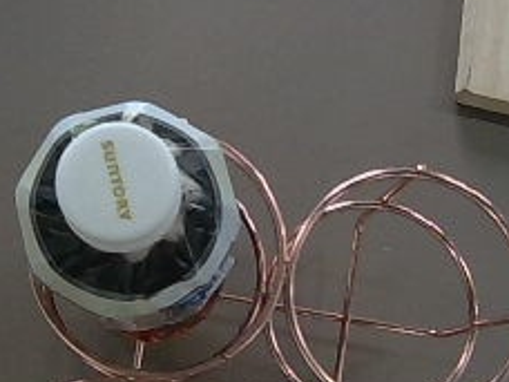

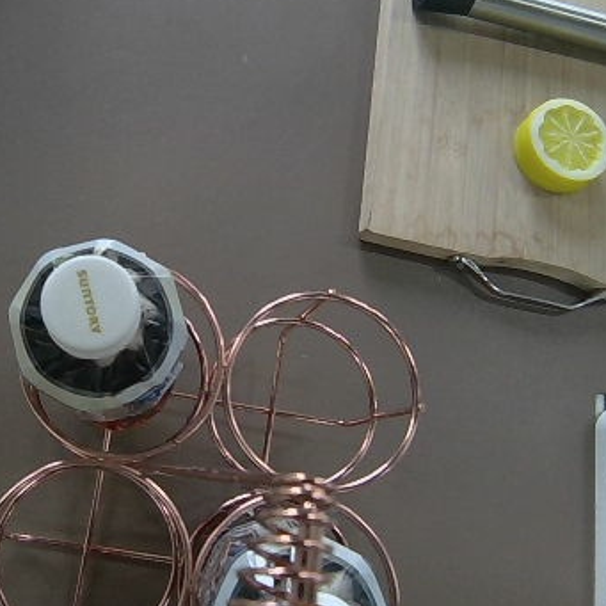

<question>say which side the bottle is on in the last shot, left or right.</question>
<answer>Left.</answer>
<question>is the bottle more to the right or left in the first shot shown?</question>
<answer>Left.</answer>
